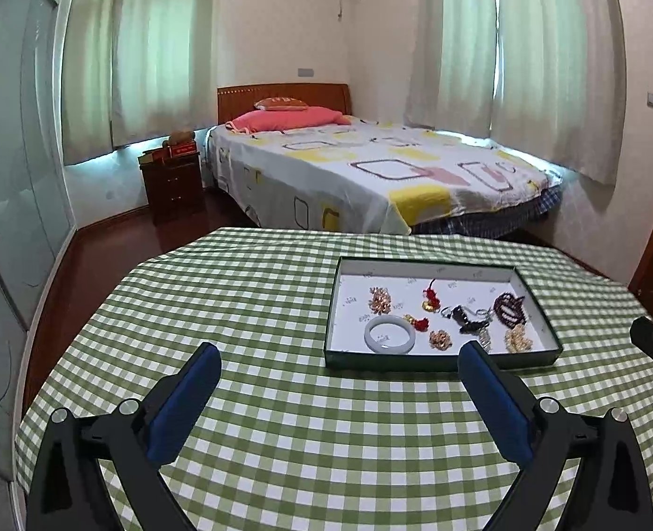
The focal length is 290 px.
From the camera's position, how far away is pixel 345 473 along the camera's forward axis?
0.751 ft

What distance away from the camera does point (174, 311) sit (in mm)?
430

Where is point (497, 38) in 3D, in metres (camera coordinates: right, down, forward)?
(1.111, -1.519, 1.219)

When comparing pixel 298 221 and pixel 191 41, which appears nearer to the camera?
pixel 298 221

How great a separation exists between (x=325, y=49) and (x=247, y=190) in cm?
205.0

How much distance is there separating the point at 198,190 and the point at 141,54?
50.68 inches

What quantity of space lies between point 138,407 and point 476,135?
84.42 inches

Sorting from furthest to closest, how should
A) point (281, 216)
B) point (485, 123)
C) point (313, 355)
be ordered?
point (485, 123), point (281, 216), point (313, 355)

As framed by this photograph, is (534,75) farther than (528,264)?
Yes

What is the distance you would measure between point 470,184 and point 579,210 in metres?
1.123

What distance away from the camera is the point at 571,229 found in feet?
4.378

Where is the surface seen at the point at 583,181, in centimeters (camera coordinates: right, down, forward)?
(153.4, -50.4, 116.5)

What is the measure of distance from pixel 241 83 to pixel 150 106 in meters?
0.839

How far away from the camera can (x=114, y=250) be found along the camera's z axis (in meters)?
1.655

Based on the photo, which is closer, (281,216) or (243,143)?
(281,216)

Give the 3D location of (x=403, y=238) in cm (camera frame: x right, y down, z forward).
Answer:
(17.6, -6.3, 64.9)

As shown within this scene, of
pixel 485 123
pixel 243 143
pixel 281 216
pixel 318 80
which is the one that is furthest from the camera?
pixel 318 80

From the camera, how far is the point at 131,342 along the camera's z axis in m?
0.363

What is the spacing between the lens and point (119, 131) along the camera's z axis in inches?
63.80

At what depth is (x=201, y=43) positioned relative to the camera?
1654 mm

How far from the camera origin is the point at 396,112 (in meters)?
2.308

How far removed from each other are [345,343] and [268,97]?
256.5 centimetres

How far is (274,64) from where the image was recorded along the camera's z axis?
2206 millimetres
